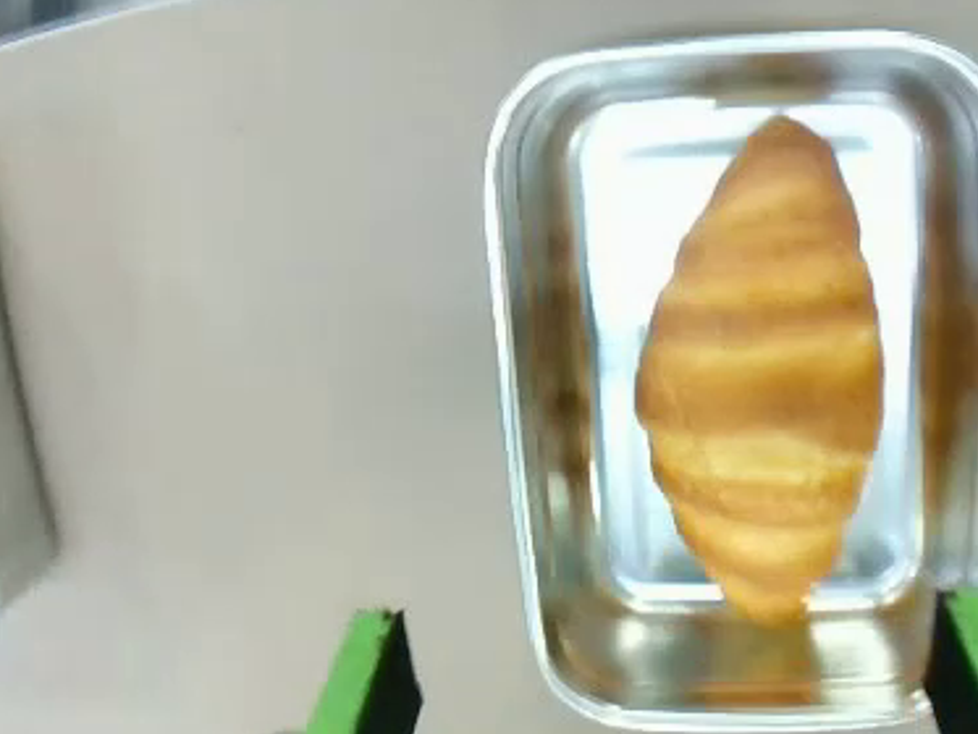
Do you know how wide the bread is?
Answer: 2.5 inches
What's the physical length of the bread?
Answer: 5.4 inches
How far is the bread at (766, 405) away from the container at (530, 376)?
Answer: 2.4 inches
